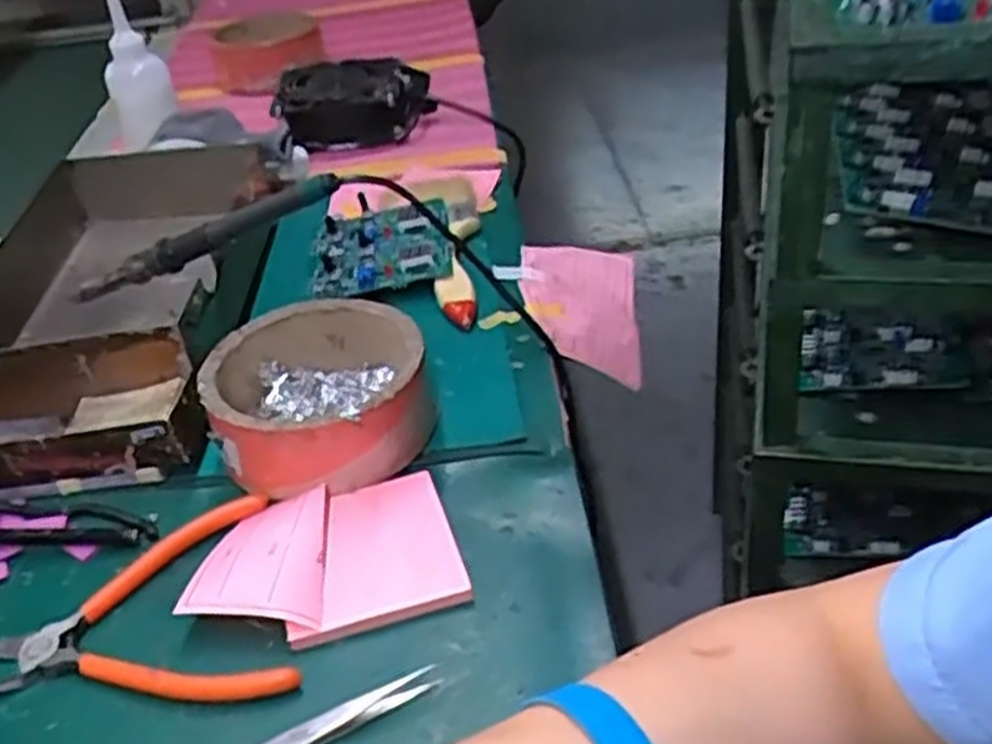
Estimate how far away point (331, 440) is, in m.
0.498
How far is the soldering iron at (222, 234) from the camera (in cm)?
57.3
